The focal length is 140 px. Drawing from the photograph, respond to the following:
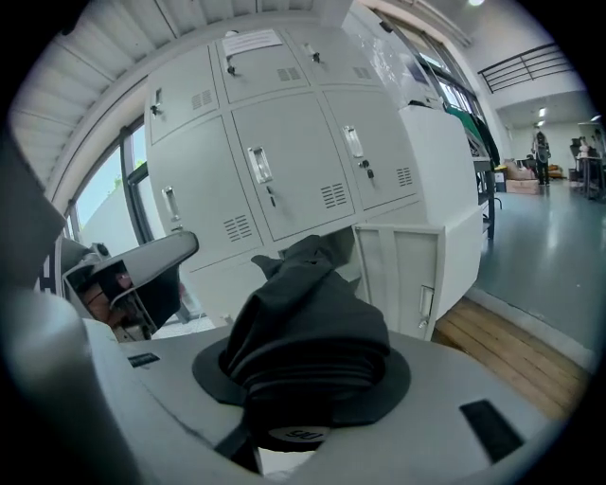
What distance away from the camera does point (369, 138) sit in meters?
0.38

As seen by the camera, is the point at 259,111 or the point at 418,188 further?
the point at 418,188

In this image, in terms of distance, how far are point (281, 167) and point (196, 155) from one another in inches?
9.85

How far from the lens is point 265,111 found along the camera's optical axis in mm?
317

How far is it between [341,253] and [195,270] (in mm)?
598

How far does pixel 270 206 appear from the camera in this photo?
37.4 cm

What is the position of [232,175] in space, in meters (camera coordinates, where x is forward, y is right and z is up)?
(0.342, -0.192, 0.177)

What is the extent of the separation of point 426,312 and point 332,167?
465 mm

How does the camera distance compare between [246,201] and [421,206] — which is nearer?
[246,201]

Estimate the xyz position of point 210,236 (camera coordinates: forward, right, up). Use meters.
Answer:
(0.362, -0.263, 0.014)

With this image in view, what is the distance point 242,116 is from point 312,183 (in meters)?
0.28

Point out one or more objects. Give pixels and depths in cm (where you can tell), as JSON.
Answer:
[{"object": "open door", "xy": [408, 275], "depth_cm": 30.5}, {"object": "umbrella", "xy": [307, 314]}]

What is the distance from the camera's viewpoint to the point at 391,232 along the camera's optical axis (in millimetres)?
302

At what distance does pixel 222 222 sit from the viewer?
361 mm

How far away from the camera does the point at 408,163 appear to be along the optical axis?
1.348 feet

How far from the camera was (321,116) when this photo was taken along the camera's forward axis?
342mm

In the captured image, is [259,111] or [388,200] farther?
[388,200]

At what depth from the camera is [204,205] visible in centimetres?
34.4
